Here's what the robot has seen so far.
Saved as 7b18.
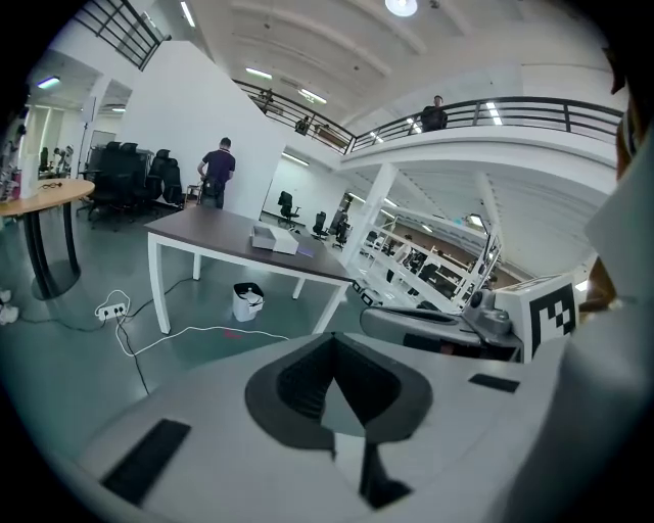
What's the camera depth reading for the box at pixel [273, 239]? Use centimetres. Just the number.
89
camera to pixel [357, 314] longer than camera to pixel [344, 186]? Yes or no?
No.
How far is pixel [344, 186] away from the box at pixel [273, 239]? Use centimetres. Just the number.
588
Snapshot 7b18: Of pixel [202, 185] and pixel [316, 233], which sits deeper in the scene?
pixel [316, 233]
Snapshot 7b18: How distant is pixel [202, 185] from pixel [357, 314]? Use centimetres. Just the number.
287
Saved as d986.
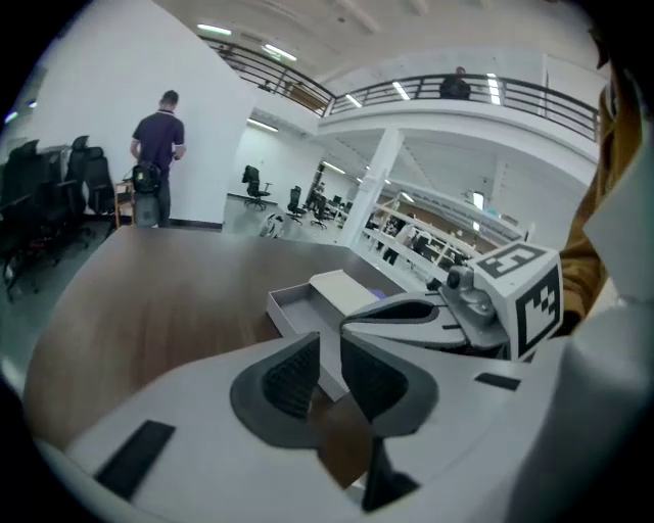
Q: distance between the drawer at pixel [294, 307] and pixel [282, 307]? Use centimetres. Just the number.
3
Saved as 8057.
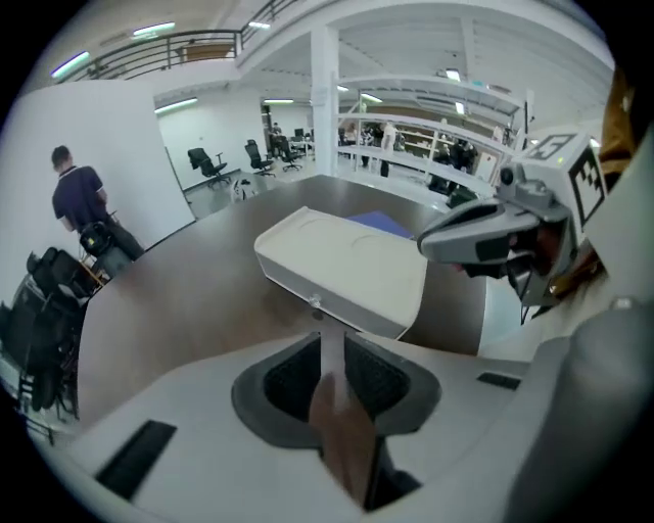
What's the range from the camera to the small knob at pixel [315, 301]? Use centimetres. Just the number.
21
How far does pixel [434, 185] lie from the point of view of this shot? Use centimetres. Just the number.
248
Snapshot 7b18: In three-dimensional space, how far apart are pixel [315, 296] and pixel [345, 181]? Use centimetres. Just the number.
534
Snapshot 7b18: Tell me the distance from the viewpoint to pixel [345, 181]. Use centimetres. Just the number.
584
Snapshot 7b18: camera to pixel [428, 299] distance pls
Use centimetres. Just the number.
170
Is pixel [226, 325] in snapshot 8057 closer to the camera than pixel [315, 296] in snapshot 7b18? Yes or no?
Yes.
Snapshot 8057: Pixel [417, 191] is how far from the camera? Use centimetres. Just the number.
196
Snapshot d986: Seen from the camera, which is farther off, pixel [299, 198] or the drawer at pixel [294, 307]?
pixel [299, 198]
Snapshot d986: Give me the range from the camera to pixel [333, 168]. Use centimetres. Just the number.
509
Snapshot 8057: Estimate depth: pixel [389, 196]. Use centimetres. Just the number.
56
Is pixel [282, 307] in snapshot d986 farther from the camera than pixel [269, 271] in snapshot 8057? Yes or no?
Yes.
